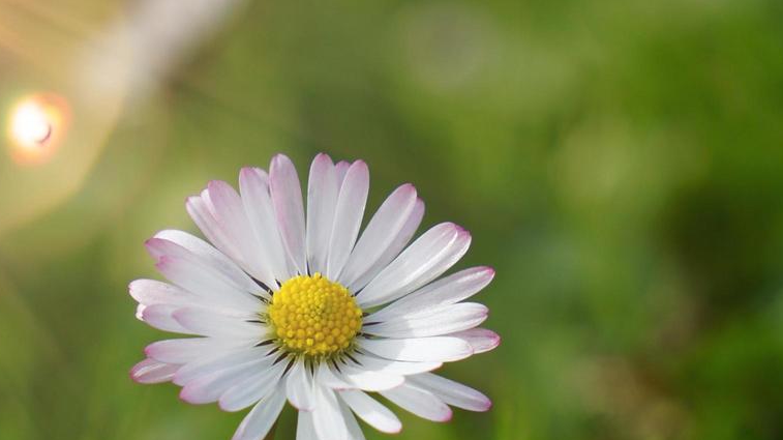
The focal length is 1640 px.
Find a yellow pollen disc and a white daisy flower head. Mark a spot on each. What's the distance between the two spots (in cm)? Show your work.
Yellow pollen disc: pixel (313, 316), depth ≈ 10.5 cm
White daisy flower head: pixel (312, 309), depth ≈ 10.6 cm
Offset across the image ≈ 0.0 cm
Depth offset = 10.6 - 10.5 = 0.1 cm
Straight-line distance = √(offset across the image² + depth offset²) = √(0.0² + 0.1²) = 0.1 cm
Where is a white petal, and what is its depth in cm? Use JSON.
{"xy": [429, 321], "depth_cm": 10.6}
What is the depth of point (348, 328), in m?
0.106
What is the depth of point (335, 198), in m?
0.108
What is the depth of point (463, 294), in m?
0.107
